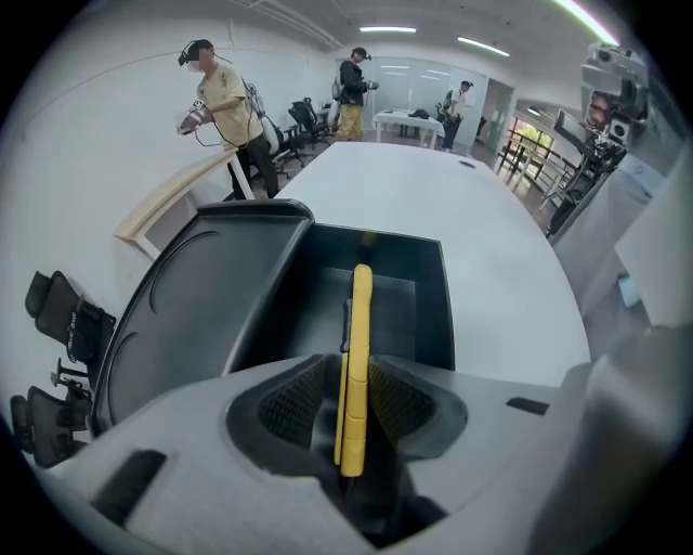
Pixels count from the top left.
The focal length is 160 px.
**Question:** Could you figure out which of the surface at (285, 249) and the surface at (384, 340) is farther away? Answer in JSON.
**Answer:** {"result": "surface at (384, 340)"}

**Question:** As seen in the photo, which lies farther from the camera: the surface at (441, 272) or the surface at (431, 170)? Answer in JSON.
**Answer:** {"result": "surface at (431, 170)"}

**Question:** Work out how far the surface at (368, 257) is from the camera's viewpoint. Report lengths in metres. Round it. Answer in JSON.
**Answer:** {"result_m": 0.14}

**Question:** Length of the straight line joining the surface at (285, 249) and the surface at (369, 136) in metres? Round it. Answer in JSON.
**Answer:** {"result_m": 5.08}

